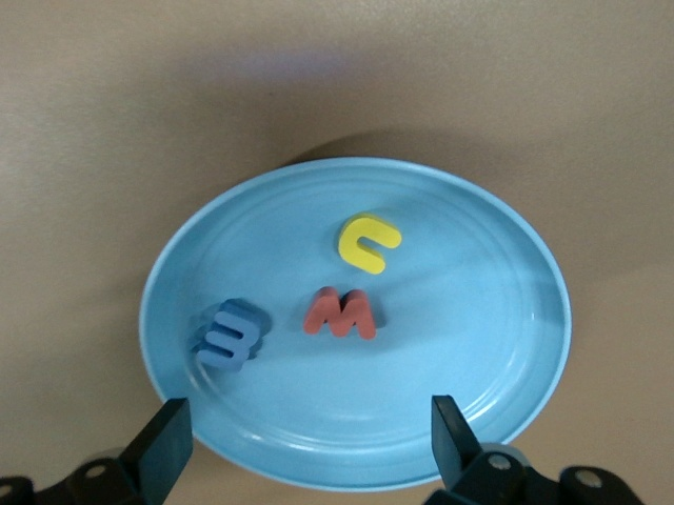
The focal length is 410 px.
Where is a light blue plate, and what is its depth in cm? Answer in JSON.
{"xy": [326, 410], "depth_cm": 23.5}
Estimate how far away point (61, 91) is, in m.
0.16
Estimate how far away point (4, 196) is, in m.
0.18
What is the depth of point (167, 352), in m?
0.20
